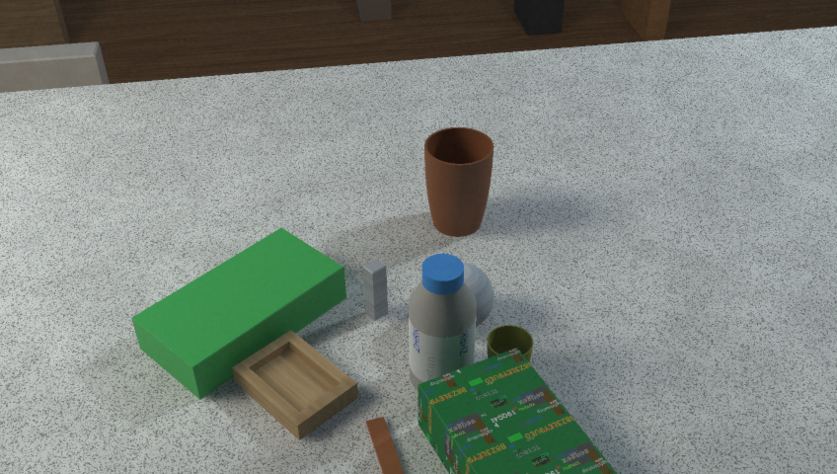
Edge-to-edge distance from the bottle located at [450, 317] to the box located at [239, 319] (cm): 9 centimetres
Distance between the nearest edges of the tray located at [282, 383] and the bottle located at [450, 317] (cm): 4 centimetres
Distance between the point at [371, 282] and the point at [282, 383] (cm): 11 centimetres
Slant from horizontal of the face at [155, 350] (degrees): 90°
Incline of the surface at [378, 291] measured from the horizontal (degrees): 90°
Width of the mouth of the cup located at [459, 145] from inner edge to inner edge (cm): 6 centimetres
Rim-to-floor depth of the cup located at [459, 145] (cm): 8 centimetres
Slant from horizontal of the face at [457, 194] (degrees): 87°
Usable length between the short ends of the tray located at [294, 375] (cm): 6 centimetres
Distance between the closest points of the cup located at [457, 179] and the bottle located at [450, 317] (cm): 14 centimetres
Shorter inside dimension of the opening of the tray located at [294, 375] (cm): 4 centimetres
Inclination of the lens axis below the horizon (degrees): 39°
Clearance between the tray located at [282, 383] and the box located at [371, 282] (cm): 7 centimetres
